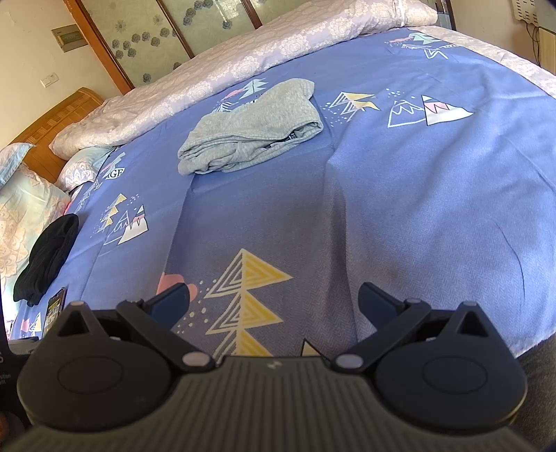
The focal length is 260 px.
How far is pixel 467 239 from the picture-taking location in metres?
0.187

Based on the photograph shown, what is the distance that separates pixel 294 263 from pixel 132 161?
729 mm

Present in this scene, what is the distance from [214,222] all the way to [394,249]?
23.0cm

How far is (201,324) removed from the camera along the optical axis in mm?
234

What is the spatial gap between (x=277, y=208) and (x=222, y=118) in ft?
0.943

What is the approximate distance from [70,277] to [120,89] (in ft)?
7.081

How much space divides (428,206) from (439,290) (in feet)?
0.296

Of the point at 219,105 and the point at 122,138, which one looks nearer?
the point at 219,105

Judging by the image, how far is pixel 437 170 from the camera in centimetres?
24.7

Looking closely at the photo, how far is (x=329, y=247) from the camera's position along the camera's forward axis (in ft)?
0.741

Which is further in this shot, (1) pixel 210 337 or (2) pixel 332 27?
(2) pixel 332 27

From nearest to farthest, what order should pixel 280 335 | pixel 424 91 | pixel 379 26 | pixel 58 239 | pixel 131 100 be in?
pixel 280 335, pixel 424 91, pixel 58 239, pixel 379 26, pixel 131 100

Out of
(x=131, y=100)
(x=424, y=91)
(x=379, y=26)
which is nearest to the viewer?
(x=424, y=91)

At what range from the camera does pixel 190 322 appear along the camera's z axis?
0.242m

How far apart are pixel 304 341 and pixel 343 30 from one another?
3.102 feet

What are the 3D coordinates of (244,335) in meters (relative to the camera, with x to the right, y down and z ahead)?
(-0.026, 0.092, 0.206)

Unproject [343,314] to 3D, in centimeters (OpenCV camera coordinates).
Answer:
(5.2, 6.7, 18.7)

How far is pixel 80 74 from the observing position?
4.479 ft

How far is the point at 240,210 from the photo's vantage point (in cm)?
33.7

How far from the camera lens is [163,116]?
894 mm

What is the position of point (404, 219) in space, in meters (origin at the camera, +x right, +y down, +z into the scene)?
(0.123, -0.007, 0.229)

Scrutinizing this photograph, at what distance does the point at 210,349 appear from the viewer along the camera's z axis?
0.682 ft

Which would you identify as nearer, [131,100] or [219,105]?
[219,105]
